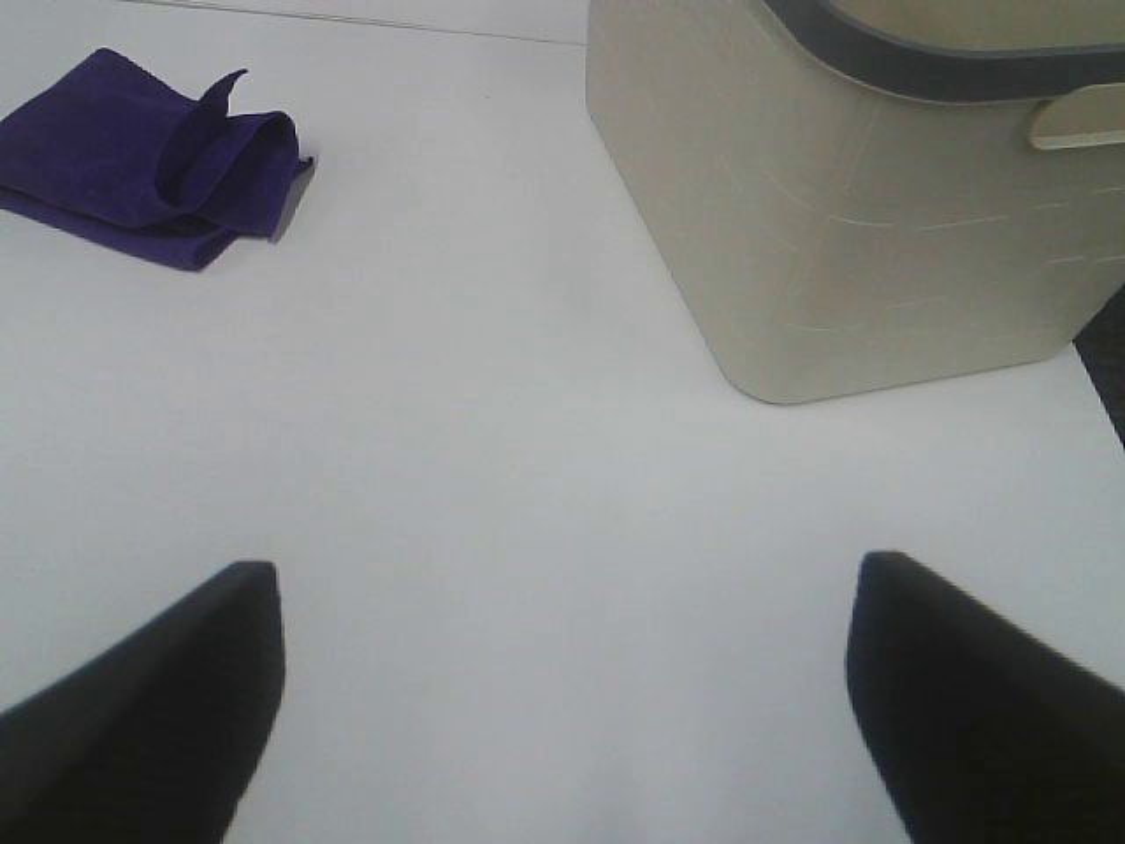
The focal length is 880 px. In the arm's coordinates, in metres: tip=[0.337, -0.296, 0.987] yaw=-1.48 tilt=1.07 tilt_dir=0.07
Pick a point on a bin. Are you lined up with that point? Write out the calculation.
Bin: at (844, 196)
Going straight down, the gripper lands: below the picture
Offset right in the picture ≈ 0.117 m
Offset up in the picture ≈ 0.225 m
Picture right, in the arm's axes = (cos(yaw), sin(yaw)) = (cos(-1.48), sin(-1.48)) = (0.091, -0.996)
Picture up, in the arm's axes = (-sin(yaw), cos(yaw)) = (0.996, 0.091)
Move = offset right * picture right + offset up * picture up = 0.117 * (0.091, -0.996) + 0.225 * (0.996, 0.091) = (0.235, -0.096) m
Goal = tip + move = (0.337, -0.296) + (0.235, -0.096) = (0.572, -0.392) m
Distance to move = sqrt(0.235^2 + (-0.096)^2) = 0.254 m
Lined up (within 0.02 m)? 0.254 >= 0.02, so no
